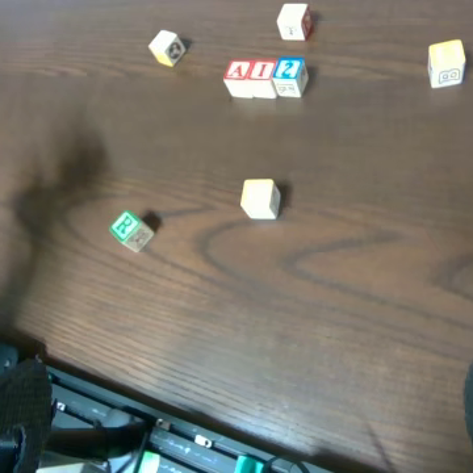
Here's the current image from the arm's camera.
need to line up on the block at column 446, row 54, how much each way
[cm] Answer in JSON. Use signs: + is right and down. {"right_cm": 18.9, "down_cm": -5.9}
